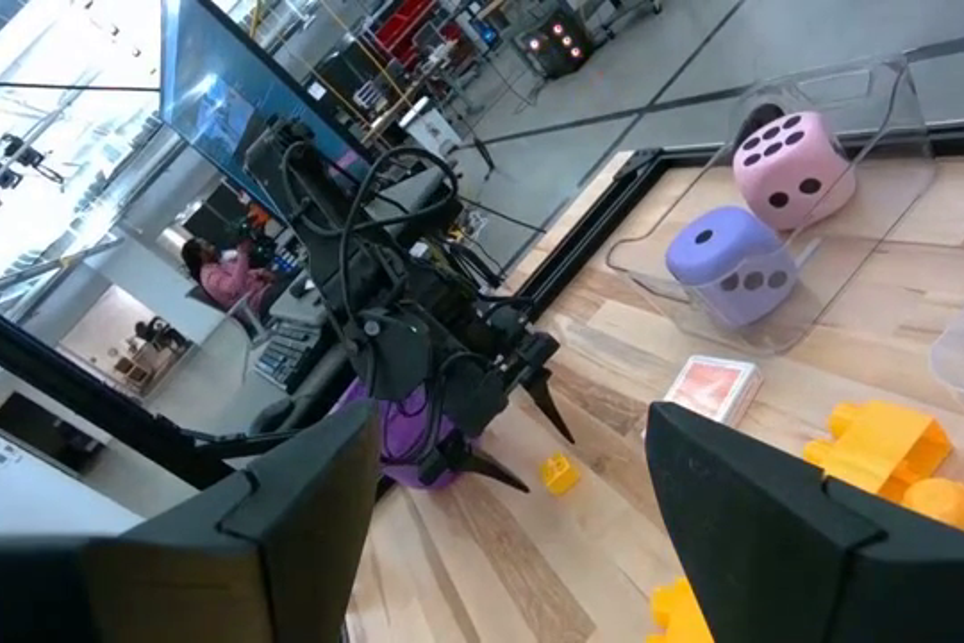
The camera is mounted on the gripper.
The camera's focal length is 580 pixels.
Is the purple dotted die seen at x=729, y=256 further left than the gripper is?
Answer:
No.
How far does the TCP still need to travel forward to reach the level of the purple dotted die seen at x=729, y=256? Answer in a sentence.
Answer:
The axial distance from the jaws to the purple dotted die seen at x=729, y=256 is 38.0 cm.
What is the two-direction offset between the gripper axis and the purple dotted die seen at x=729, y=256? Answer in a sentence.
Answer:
The alignment correction needed for the purple dotted die seen at x=729, y=256 in the tool frame is 21.3 cm right and 6.3 cm down.
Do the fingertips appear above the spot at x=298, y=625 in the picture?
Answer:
Yes.
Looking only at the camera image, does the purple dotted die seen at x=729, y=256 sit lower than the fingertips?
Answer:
No.
